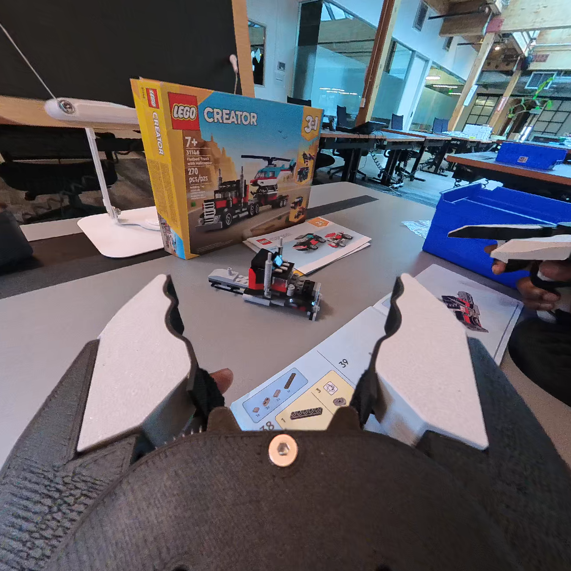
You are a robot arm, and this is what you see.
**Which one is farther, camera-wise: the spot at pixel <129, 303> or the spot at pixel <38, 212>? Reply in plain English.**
Of the spot at pixel <129, 303> and the spot at pixel <38, 212>, the one with the larger depth is the spot at pixel <38, 212>.

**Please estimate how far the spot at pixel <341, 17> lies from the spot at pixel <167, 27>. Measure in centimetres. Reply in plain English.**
The distance separating the spot at pixel <341, 17> and the spot at pixel <167, 27> is roughly 597.1 cm.

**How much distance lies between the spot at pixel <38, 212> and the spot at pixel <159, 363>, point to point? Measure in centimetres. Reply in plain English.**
From the spot at pixel <38, 212> to the spot at pixel <159, 363> it is 204.8 cm.

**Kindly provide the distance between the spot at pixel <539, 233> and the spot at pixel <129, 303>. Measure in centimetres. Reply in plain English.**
The 3D distance between the spot at pixel <539, 233> and the spot at pixel <129, 303> comes to 40.0 cm.

